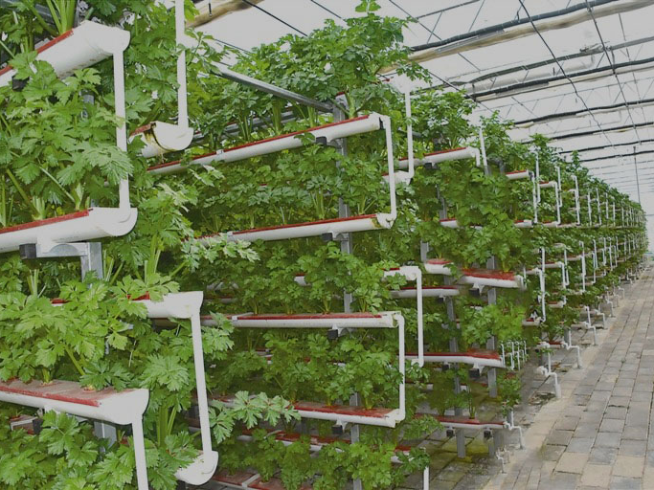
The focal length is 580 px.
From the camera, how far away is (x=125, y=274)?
2.76 m

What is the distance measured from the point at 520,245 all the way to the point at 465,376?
131cm

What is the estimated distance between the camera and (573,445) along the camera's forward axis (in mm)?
5341

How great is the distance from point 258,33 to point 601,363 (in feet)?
23.1

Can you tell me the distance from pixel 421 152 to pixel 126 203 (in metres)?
3.46

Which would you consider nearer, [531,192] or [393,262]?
[393,262]

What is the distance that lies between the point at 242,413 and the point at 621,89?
560 inches

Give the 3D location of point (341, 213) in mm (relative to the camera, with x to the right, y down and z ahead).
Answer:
(102, -223, 4158)

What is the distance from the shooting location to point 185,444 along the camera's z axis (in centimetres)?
245

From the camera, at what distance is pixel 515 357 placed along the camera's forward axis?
267 inches

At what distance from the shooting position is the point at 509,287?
5.50 m

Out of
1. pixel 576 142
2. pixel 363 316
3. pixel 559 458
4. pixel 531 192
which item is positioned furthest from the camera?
pixel 576 142

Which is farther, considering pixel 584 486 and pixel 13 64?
pixel 584 486

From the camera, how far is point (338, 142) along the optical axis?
13.4 feet

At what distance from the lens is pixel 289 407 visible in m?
4.08

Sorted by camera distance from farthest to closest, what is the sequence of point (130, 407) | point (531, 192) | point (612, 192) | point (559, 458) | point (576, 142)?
point (576, 142) → point (612, 192) → point (531, 192) → point (559, 458) → point (130, 407)

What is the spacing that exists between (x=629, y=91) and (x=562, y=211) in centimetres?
806

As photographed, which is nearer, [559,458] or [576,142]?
[559,458]

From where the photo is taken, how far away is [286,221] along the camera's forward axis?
4496 mm

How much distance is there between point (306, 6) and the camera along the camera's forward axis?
8.18 meters

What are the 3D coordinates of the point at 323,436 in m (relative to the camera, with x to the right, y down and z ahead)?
(-0.03, 1.45, 4.38)

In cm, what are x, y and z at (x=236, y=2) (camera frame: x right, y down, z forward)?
(-98, -260, 622)

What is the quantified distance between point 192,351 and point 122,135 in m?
0.92
